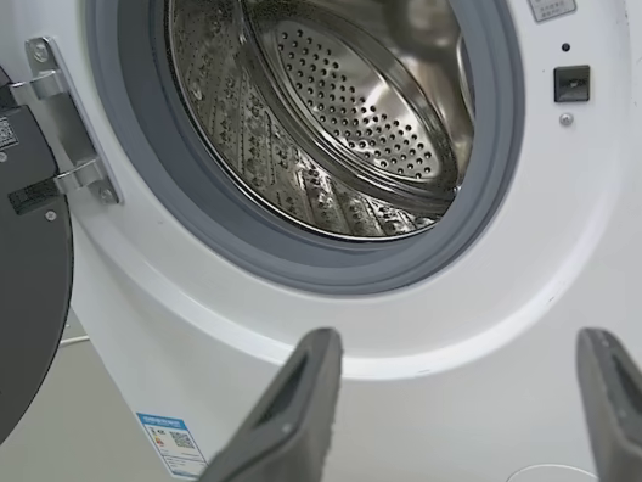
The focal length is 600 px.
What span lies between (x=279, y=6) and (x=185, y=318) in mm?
444

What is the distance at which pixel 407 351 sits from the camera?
52.9 centimetres

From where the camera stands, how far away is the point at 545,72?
373 mm

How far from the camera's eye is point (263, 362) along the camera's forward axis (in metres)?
0.59

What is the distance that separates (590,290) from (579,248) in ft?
0.10

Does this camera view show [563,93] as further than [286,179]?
No

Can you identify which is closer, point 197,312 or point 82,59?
point 82,59

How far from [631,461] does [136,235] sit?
1.905ft

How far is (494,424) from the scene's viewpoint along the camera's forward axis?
1.678 feet

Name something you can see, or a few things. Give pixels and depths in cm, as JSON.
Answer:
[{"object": "door", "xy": [15, 282], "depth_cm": 53.3}]

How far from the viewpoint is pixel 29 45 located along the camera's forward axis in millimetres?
548

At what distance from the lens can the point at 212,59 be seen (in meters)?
0.81

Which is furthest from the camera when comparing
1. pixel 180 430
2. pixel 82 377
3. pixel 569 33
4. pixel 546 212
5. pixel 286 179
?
pixel 82 377

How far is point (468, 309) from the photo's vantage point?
1.581ft

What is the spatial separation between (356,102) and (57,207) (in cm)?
42.5

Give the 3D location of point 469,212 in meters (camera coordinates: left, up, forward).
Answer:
(-0.110, 0.023, 0.440)

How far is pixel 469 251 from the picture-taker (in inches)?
18.16

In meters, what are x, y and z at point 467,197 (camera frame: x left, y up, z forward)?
(-0.107, 0.033, 0.435)
